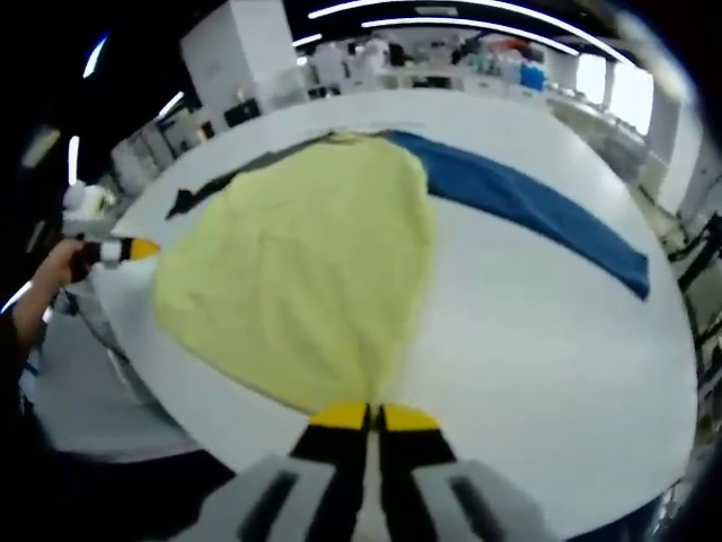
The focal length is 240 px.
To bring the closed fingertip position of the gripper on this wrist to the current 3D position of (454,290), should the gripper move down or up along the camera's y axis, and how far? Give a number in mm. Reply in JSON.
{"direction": "up", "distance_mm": 55}

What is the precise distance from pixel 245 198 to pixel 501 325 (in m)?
0.329

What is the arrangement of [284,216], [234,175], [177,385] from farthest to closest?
[234,175]
[284,216]
[177,385]

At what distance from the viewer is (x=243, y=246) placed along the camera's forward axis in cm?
22.0

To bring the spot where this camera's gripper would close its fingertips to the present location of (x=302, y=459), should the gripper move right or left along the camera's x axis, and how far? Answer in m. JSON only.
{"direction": "left", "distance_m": 0.034}

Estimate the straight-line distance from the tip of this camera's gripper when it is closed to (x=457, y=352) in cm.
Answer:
4.5

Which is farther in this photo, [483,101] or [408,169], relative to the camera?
[483,101]

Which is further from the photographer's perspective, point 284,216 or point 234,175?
point 234,175

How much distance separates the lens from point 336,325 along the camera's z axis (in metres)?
0.155

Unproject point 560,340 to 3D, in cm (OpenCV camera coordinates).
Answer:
(12.7, 3.3, 11.8)

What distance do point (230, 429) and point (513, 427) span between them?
7.32 inches

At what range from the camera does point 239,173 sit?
35.4 cm

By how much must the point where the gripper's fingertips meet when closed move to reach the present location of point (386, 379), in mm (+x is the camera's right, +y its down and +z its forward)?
(-1, -4, 3)

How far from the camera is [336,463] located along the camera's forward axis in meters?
0.062

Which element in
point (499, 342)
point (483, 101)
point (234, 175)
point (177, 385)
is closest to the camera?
point (499, 342)

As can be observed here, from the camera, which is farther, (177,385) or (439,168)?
(439,168)

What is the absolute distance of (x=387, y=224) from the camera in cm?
19.8

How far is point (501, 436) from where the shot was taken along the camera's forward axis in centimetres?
9.9

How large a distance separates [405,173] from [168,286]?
0.315 m

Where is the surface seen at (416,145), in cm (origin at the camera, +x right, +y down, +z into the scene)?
(7.1, -21.5, 29.8)

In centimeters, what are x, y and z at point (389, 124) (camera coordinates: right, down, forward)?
(4.2, -33.4, 39.3)

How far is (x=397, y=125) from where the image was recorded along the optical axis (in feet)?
1.256

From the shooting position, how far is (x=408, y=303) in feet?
0.507

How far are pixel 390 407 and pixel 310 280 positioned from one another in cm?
11.3

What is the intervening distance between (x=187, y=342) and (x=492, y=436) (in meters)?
0.254

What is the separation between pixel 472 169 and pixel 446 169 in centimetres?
3.3

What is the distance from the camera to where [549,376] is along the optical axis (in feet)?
0.357
